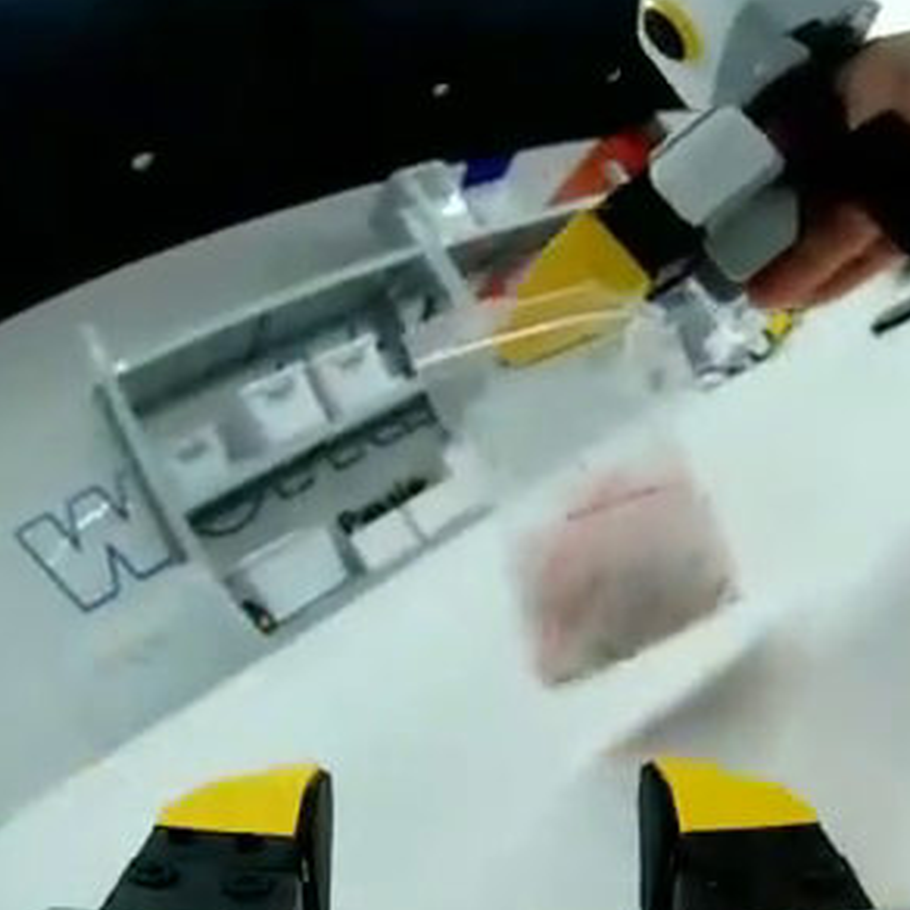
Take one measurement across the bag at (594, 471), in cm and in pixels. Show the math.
True span ≈ 11.0 cm
Endpoints: (528, 303), (660, 639)
Span in the image = √((660 − 528)² + (639 − 303)²) = 361 px
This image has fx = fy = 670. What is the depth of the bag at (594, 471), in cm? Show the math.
Depth = focal length × true span ÷ span in the image = 670 × 11.0 ÷ 361 = 20.4 cm
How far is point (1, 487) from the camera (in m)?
2.56
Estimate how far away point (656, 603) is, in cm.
19.9
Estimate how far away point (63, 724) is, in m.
2.41
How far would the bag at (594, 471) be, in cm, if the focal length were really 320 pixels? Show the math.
Depth = focal length × true span ÷ span in the image = 320 × 11.0 ÷ 361 = 9.8 cm
